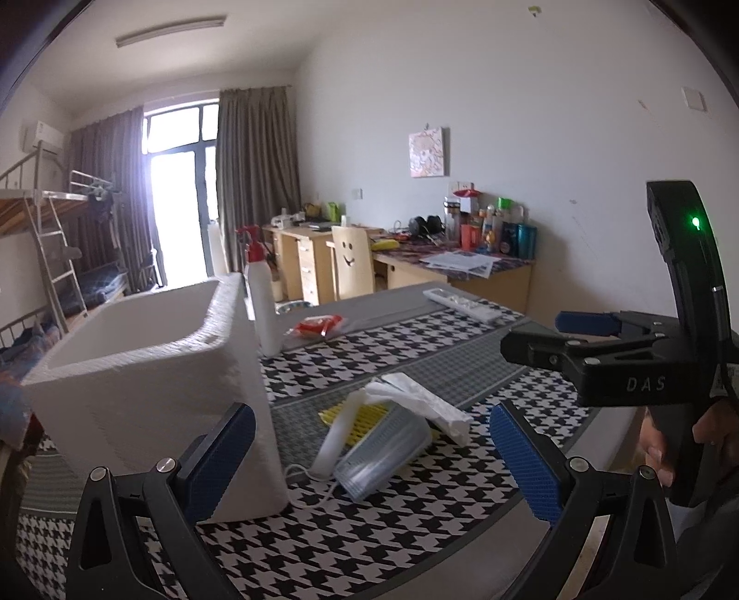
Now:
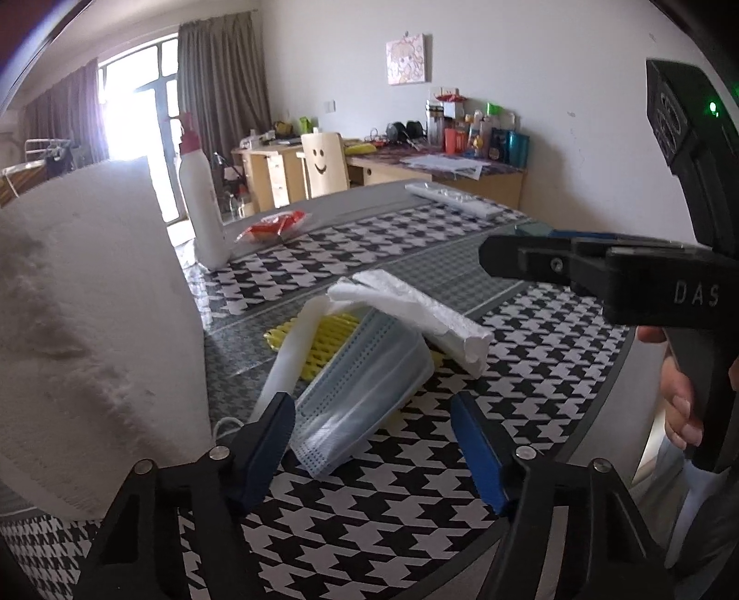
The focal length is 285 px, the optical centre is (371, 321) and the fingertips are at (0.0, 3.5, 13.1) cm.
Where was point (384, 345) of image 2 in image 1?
[402, 424]
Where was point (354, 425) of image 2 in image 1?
[382, 469]
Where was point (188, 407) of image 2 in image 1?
[266, 456]
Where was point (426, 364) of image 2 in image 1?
[426, 437]
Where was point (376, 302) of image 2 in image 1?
[397, 398]
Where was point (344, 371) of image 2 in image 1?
[377, 438]
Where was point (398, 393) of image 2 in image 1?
[408, 453]
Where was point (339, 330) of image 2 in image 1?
[372, 414]
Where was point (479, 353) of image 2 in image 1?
[461, 430]
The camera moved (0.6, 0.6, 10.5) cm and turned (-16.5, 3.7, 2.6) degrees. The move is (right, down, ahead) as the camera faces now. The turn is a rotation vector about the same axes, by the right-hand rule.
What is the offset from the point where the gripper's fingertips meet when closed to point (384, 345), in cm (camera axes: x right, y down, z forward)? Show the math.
In image 1: (402, 424)
Lens distortion: small
Without the rotation = (402, 424) rotated by (16.5, -3.7, -2.6) degrees = (385, 337)
Parallax in y = 337 - 345 = -8 px, too small to triangulate
Depth by eye: about 14.5 cm
Right of the camera = (x - centre x) * depth / focal length = (384 - 371) * 14.5 / 285 = 0.7 cm
Down from the camera = (y - centre y) * depth / focal length = (345 - 321) * 14.5 / 285 = 1.2 cm
From the fingertips = (right, down, depth) - fingertips = (0.7, 1.2, 14.5) - (0.0, 3.5, 13.1) = (0.7, -2.3, 1.4) cm
Between the fingers? no
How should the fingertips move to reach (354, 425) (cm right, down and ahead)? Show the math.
In image 1: (382, 469)
Lens distortion: too large to triangulate
Depth by eye: about 13.3 cm
Right of the camera: about -0.8 cm
Down from the camera: about 5.1 cm
From the fingertips = (right, down, depth) - fingertips = (-0.8, 5.1, 13.3) - (0.0, 3.5, 13.1) = (-0.8, 1.6, 0.2) cm
Between the fingers? maybe
